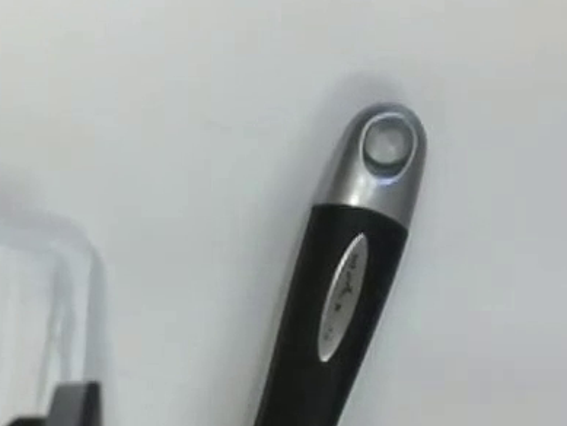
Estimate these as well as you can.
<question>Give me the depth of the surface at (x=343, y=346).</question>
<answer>321mm</answer>
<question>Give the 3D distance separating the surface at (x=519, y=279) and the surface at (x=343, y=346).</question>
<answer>62mm</answer>
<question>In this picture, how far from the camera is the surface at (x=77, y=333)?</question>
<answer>320mm</answer>
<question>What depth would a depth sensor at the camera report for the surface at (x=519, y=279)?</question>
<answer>341mm</answer>
